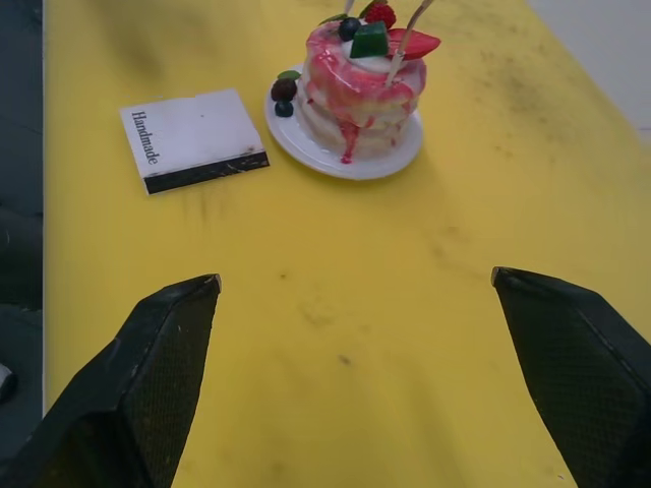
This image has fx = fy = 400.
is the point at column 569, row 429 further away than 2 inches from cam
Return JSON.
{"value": true}

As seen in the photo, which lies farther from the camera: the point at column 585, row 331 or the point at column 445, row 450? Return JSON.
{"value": "point at column 445, row 450"}

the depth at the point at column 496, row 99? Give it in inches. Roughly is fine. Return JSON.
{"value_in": 14}

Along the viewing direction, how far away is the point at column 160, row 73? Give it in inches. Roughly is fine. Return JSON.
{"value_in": 12}

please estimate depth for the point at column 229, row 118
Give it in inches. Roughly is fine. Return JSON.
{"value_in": 11}

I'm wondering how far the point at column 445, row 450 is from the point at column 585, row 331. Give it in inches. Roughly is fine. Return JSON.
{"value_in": 7}

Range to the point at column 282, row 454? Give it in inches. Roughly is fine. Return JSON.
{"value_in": 8}

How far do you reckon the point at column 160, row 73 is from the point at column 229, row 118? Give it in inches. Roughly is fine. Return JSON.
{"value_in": 3}

